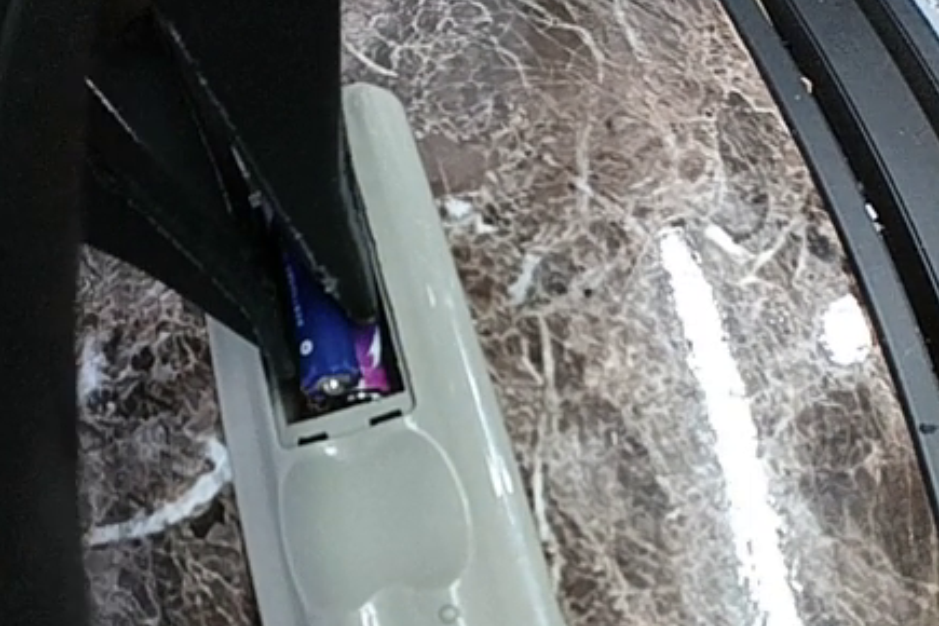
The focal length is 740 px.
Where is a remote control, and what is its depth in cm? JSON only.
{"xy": [404, 564], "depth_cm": 11.2}
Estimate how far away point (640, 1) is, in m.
0.167
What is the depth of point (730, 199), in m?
0.146
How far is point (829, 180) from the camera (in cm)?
14.4
